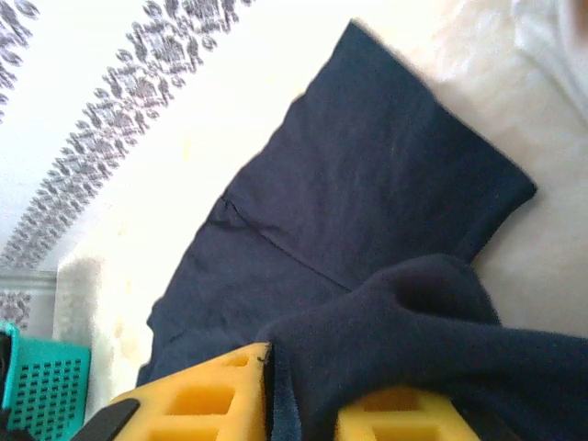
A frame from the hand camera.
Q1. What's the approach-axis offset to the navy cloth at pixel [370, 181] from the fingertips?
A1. about 15.7 cm

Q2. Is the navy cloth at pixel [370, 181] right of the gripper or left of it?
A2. right

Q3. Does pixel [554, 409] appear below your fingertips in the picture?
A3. yes

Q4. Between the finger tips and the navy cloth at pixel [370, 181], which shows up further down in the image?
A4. the finger tips

